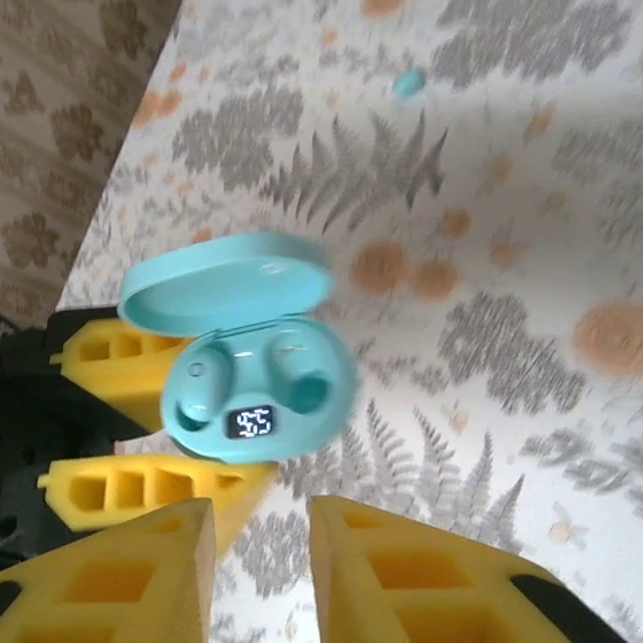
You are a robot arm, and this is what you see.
- What's the physical length of the earbud at column 205, row 382?
[A] 1 cm [B] 2 cm
- [B]
- Determine the distance from the earbud at column 205, row 382 to the charging case at column 235, row 294. Round it.
- 3 cm
